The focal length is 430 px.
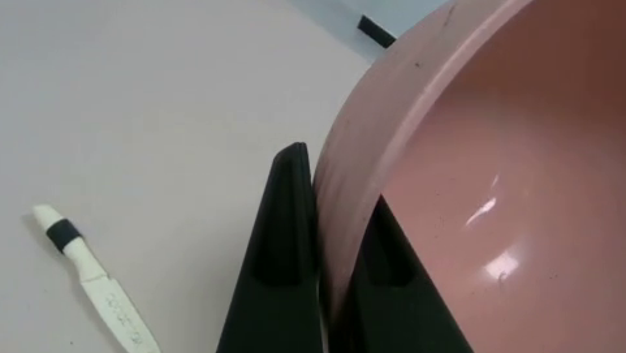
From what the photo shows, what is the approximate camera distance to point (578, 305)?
16.6cm

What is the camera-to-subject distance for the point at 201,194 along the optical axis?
479 mm

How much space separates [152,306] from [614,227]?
35.0 cm

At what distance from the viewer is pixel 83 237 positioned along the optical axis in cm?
40.1

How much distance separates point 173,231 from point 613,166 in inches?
14.97

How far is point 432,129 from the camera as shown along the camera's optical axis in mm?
153

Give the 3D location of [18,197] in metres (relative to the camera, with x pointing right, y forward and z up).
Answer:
(-0.294, 0.407, -0.021)

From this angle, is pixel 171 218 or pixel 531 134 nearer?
pixel 531 134

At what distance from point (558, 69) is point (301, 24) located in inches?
28.97

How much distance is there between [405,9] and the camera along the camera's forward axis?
1281mm

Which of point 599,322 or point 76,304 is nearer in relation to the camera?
point 599,322

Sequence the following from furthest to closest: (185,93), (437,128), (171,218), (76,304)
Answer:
1. (185,93)
2. (171,218)
3. (76,304)
4. (437,128)

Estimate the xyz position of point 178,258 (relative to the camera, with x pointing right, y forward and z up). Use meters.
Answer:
(-0.135, 0.419, -0.082)

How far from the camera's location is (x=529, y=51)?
14.0 centimetres

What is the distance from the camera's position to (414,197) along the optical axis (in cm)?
15.5

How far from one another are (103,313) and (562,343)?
33.8cm

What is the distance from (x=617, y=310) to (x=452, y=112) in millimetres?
96

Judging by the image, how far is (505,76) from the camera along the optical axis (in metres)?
0.15

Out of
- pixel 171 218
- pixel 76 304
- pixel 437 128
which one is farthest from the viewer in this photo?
pixel 171 218

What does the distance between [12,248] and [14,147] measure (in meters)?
0.13

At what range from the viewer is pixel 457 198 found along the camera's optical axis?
0.533ft

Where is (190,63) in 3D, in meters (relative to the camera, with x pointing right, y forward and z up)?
(-0.186, 0.639, 0.170)

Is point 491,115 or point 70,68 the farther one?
point 70,68
